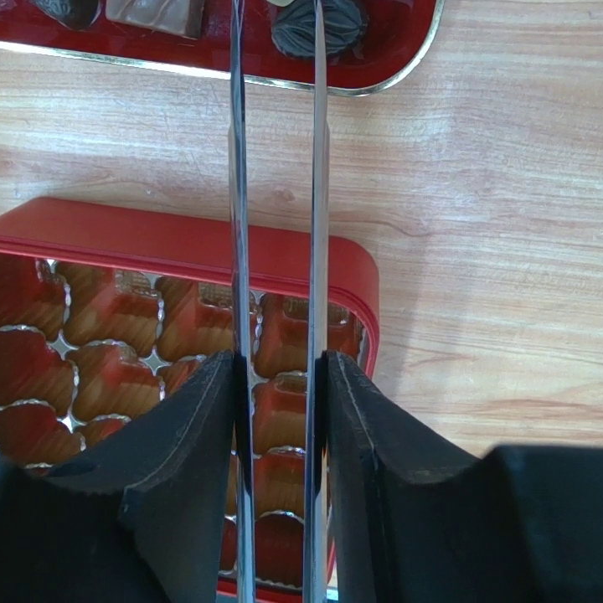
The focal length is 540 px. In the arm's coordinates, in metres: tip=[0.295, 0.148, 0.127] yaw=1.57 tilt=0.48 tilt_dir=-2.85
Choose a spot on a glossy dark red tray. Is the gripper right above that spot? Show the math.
Glossy dark red tray: pixel (14, 28)
Going straight down, the gripper lands at: (301, 280)
Gap right in the picture ~ -0.126 m
Gap up in the picture ~ 0.091 m
Picture right, in the arm's axes = (cos(yaw), sin(yaw)) = (cos(1.57), sin(1.57)) = (0.001, 1.000)
Picture up, in the arm's axes = (-sin(yaw), cos(yaw)) = (-1.000, 0.001)
Move = gap right * picture right + gap up * picture up = -0.126 * (0.001, 1.000) + 0.091 * (-1.000, 0.001) = (-0.091, -0.126) m
Target = tip + move = (0.295, 0.148) + (-0.091, -0.126) = (0.204, 0.022) m
Distance to move = sqrt((-0.091)**2 + (-0.126)**2) = 0.155 m
Lined up (within 0.02 m)? 0.155 >= 0.02, so no
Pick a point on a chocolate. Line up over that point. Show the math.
Chocolate: pixel (294, 34)
Going straight down, the gripper lands at: (301, 280)
Gap right in the picture ~ -0.007 m
Gap up in the picture ~ 0.084 m
Picture right, in the arm's axes = (cos(yaw), sin(yaw)) = (cos(1.57), sin(1.57)) = (0.001, 1.000)
Picture up, in the arm's axes = (-sin(yaw), cos(yaw)) = (-1.000, 0.001)
Move = gap right * picture right + gap up * picture up = -0.007 * (0.001, 1.000) + 0.084 * (-1.000, 0.001) = (-0.084, -0.007) m
Target = tip + move = (0.295, 0.148) + (-0.084, -0.007) = (0.211, 0.141) m
Distance to move = sqrt((-0.084)**2 + (-0.007)**2) = 0.084 m
Already lined up (within 0.02 m)? 0.084 >= 0.02, so no
